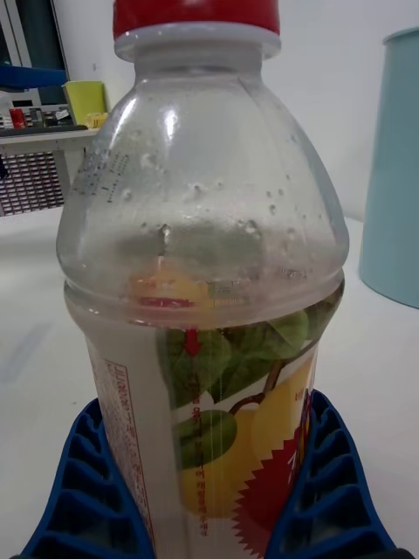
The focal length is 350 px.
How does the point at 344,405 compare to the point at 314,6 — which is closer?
the point at 344,405

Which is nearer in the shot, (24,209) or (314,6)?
(314,6)

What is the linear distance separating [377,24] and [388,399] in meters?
0.493

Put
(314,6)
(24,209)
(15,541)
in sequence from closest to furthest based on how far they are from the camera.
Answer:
(15,541), (314,6), (24,209)

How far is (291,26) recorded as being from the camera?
1.928 ft

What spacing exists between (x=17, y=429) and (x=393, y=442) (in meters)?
0.233

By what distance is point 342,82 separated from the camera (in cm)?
52.5

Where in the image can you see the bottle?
[201, 263]

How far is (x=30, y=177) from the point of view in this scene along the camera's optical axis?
2498 millimetres

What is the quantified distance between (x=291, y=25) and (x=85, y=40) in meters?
1.942

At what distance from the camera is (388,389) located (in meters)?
0.234

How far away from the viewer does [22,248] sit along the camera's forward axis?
0.533 metres

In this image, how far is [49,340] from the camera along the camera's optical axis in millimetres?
309

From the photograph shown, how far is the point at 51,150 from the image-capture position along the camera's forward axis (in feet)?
4.581

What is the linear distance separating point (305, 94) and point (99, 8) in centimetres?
153.4

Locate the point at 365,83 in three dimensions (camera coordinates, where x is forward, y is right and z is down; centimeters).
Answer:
(49.1, 23.1, -28.8)

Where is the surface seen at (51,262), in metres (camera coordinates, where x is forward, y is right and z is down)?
(0.474, -0.213, -0.027)

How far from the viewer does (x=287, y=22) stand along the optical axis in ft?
1.946
